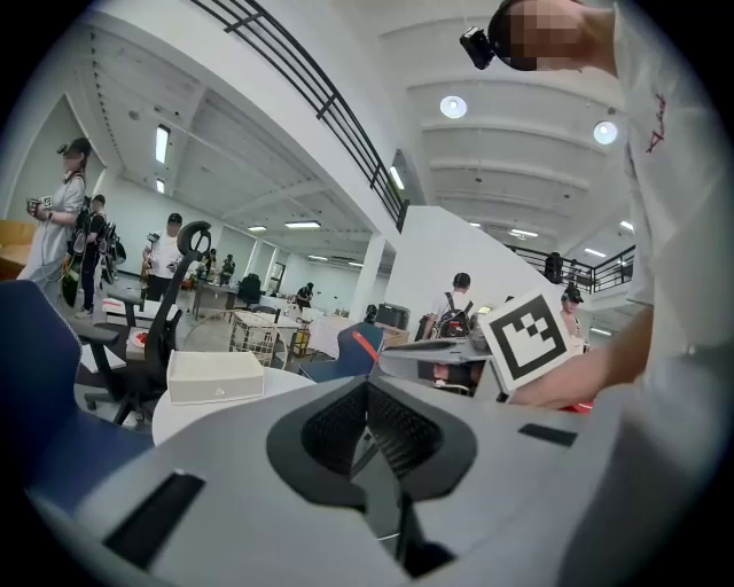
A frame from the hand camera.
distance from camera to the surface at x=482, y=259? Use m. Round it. 3.24 m, roughly.
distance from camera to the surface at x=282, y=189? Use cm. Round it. 274 cm.
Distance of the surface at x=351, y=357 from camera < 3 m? Yes.
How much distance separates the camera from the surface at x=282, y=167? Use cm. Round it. About 217 cm from the camera.
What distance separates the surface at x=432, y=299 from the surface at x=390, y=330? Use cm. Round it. About 129 cm.
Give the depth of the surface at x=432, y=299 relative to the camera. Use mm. 3548 mm from the camera.
